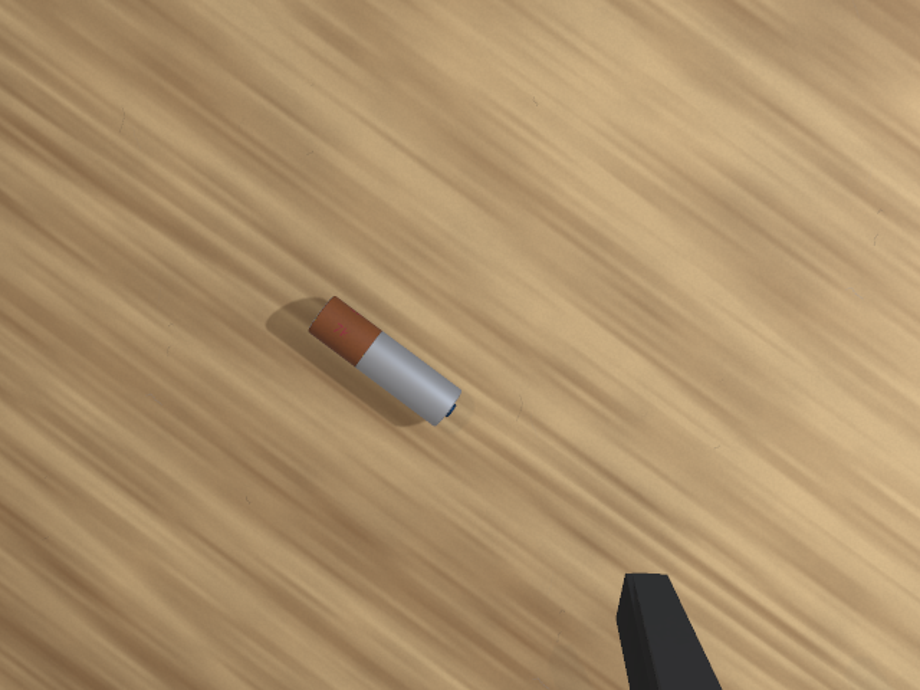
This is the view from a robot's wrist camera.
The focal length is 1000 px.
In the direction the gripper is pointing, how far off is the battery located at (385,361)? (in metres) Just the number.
0.170

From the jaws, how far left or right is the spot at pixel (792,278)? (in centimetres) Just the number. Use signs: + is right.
13.0

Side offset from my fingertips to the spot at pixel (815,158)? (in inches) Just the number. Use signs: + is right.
5.3

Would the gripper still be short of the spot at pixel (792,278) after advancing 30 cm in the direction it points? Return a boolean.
false

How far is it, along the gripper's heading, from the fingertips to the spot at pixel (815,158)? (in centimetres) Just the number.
20.4

